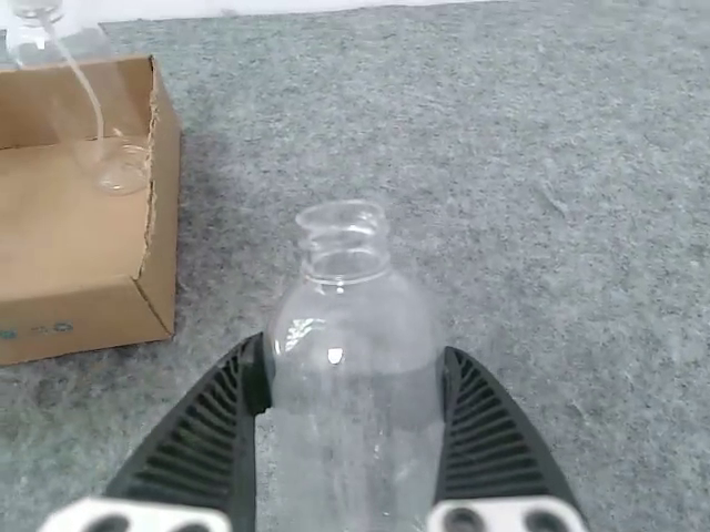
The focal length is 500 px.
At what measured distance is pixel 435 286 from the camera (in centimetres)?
25.2

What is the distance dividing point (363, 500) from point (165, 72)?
1.052 ft

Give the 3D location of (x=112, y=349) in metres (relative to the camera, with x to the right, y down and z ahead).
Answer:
(-0.119, 0.039, 0.237)

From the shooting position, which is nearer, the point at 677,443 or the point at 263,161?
the point at 677,443

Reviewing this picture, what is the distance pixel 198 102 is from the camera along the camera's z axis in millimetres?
330

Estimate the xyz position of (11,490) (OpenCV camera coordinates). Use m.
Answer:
(-0.146, 0.092, 0.205)

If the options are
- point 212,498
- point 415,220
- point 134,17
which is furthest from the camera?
point 134,17

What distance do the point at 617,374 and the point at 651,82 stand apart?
215 millimetres

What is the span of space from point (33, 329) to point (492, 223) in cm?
22.2

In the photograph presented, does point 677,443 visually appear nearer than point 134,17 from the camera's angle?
Yes

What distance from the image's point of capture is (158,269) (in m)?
0.23

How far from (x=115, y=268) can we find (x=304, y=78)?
0.18 m

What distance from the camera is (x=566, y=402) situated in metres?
0.22

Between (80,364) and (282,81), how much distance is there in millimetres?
215

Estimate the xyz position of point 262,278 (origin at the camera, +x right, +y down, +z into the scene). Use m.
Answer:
(-0.053, 0.006, 0.256)

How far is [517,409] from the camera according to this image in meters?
0.10

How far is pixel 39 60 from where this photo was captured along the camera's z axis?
0.24m

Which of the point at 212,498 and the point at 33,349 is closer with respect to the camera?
the point at 212,498

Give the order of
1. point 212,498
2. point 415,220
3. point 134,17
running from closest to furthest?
point 212,498
point 415,220
point 134,17

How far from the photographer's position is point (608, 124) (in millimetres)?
312

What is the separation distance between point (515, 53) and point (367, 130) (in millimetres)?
127

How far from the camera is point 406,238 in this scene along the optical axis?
26.8cm

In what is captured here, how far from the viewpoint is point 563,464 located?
8.17 inches
